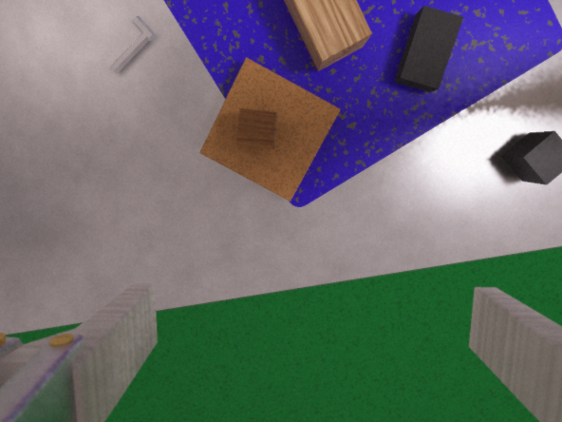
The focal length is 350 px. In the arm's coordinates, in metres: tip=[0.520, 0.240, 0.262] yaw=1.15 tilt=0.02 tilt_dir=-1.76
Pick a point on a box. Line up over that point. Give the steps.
Box: at (292, 129)
Where the gripper would land: (296, 197)
Error right in the picture ≈ -0.006 m
Error up in the picture ≈ 0.072 m
Picture right, in the arm's axes = (cos(yaw), sin(yaw)) = (cos(1.15), sin(1.15)) = (0.408, 0.913)
Picture up, in the arm's axes = (-sin(yaw), cos(yaw)) = (-0.913, 0.408)
Move = error right * picture right + error up * picture up = -0.006 * (0.408, 0.913) + 0.072 * (-0.913, 0.408) = (-0.068, 0.024) m
New position = tip + move = (0.520, 0.240) + (-0.068, 0.024) = (0.452, 0.264) m
Length of the move = sqrt((-0.068)^2 + 0.024^2) = 0.072 m
Lined up before moving (within 0.02 m)? 0.072 >= 0.02, so no
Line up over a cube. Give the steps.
Cube: at (256, 128)
Where the gripper would land: (296, 197)
Error right in the picture ≈ -0.039 m
Error up in the picture ≈ 0.070 m
Picture right, in the arm's axes = (cos(yaw), sin(yaw)) = (cos(1.15), sin(1.15)) = (0.408, 0.913)
Picture up, in the arm's axes = (-sin(yaw), cos(yaw)) = (-0.913, 0.408)
Move = error right * picture right + error up * picture up = -0.039 * (0.408, 0.913) + 0.070 * (-0.913, 0.408) = (-0.080, -0.007) m
New position = tip + move = (0.520, 0.240) + (-0.080, -0.007) = (0.440, 0.233) m
Length of the move = sqrt((-0.080)^2 + (-0.007)^2) = 0.080 m
Lined up before moving (within 0.02 m)? 0.080 >= 0.02, so no
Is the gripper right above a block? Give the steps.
Block: at (325, 15)
Where the gripper would land: (296, 197)
Error right in the picture ≈ 0.021 m
Error up in the picture ≈ 0.171 m
Picture right, in the arm's axes = (cos(yaw), sin(yaw)) = (cos(1.15), sin(1.15)) = (0.408, 0.913)
Picture up, in the arm's axes = (-sin(yaw), cos(yaw)) = (-0.913, 0.408)
Move = error right * picture right + error up * picture up = 0.021 * (0.408, 0.913) + 0.171 * (-0.913, 0.408) = (-0.148, 0.089) m
New position = tip + move = (0.520, 0.240) + (-0.148, 0.089) = (0.372, 0.329) m
Length of the move = sqrt((-0.148)^2 + 0.089^2) = 0.173 m
Lined up (within 0.02 m)? 0.173 >= 0.02, so no
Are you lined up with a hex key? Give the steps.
Hex key: at (136, 46)
Where the gripper would land: (296, 197)
Error right in the picture ≈ -0.167 m
Error up in the picture ≈ 0.155 m
Picture right, in the arm's axes = (cos(yaw), sin(yaw)) = (cos(1.15), sin(1.15)) = (0.408, 0.913)
Picture up, in the arm's axes = (-sin(yaw), cos(yaw)) = (-0.913, 0.408)
Move = error right * picture right + error up * picture up = -0.167 * (0.408, 0.913) + 0.155 * (-0.913, 0.408) = (-0.210, -0.089) m
New position = tip + move = (0.520, 0.240) + (-0.210, -0.089) = (0.310, 0.151) m
Length of the move = sqrt((-0.210)^2 + (-0.089)^2) = 0.228 m
Lined up (within 0.02 m)? 0.228 >= 0.02, so no
